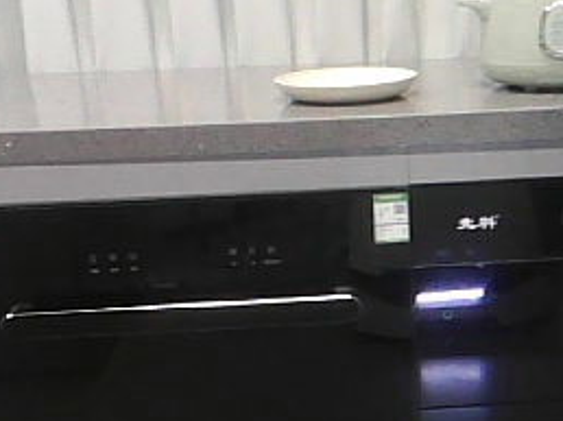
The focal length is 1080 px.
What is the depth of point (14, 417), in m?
1.421
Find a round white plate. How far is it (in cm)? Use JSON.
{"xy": [332, 81], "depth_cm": 153.7}
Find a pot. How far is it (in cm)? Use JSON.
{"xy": [550, 35], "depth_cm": 140.0}
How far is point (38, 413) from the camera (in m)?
1.422
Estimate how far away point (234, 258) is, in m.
1.380
